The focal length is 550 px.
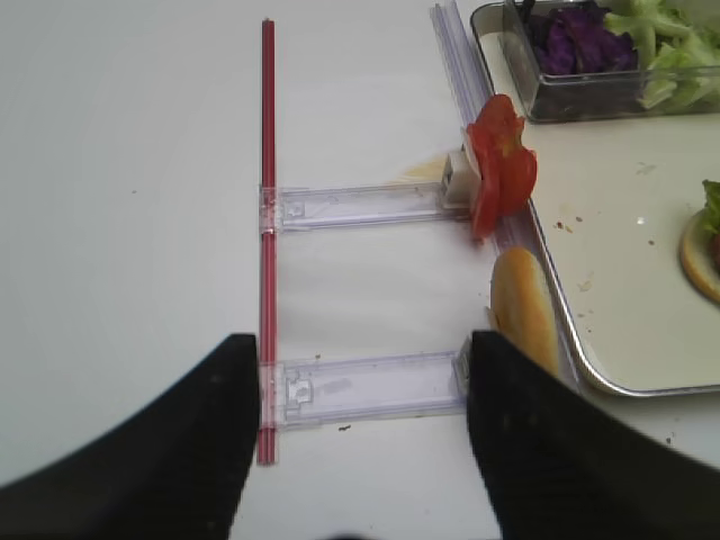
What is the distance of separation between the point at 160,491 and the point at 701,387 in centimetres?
32.7

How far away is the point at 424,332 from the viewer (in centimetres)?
35.1

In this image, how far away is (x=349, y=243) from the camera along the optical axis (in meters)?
0.39

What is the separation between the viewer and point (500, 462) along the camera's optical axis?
0.10 metres

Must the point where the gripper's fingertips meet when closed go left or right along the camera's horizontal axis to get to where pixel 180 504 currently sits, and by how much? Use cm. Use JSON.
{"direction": "left", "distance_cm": 2.4}

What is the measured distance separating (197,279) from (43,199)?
141 millimetres

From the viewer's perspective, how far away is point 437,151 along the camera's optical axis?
437mm

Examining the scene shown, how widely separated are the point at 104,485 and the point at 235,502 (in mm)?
43

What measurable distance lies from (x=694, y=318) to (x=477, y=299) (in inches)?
5.41

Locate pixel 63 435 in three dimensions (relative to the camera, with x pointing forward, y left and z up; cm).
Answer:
(31.7, 17.0, -10.9)

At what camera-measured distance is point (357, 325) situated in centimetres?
35.4

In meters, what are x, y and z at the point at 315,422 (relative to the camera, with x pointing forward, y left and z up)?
(0.321, 0.027, -0.104)

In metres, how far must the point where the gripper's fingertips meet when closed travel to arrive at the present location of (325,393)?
0.22

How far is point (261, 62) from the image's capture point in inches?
19.46

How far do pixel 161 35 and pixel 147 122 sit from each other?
113 mm

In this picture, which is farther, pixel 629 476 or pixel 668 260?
pixel 668 260

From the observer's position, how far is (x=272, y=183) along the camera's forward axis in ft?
1.37

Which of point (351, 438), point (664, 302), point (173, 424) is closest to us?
point (173, 424)

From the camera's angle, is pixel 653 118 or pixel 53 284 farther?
pixel 653 118

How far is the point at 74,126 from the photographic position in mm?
451

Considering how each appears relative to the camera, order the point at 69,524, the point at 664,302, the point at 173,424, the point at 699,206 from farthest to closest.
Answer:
1. the point at 699,206
2. the point at 664,302
3. the point at 173,424
4. the point at 69,524

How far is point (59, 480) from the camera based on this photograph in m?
0.06

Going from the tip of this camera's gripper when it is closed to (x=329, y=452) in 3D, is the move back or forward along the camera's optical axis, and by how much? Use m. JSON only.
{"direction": "forward", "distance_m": 0.191}

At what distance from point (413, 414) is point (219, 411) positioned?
25.0 centimetres

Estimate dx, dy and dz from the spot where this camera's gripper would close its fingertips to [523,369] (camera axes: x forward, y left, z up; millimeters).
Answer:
(-24, -27, 6)

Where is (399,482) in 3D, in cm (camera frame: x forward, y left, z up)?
(30.4, -2.1, -13.1)

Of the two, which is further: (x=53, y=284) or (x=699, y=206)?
(x=699, y=206)
